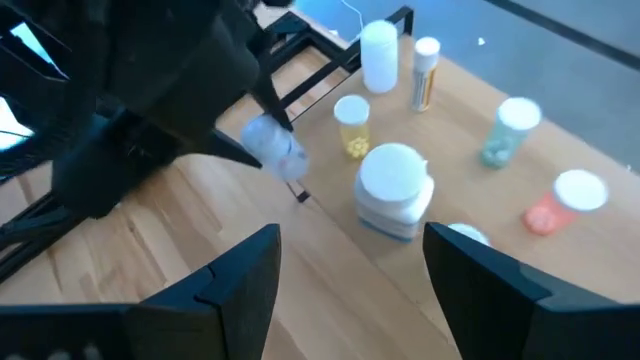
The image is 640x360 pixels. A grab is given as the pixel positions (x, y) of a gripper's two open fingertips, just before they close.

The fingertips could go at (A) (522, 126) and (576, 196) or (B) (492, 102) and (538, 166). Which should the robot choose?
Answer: B

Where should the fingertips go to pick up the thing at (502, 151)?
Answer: [[475, 121], [536, 150]]

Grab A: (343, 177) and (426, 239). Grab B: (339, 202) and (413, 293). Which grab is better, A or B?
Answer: A

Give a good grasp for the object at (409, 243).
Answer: [[344, 231], [455, 170]]

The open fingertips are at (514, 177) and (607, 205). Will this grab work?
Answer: Yes

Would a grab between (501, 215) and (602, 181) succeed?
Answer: Yes

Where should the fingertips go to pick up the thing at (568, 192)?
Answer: [[529, 179], [586, 236]]

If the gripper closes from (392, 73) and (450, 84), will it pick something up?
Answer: Yes

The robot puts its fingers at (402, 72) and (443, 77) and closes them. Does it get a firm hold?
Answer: Yes

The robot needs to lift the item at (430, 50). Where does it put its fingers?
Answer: [[401, 83], [443, 64]]

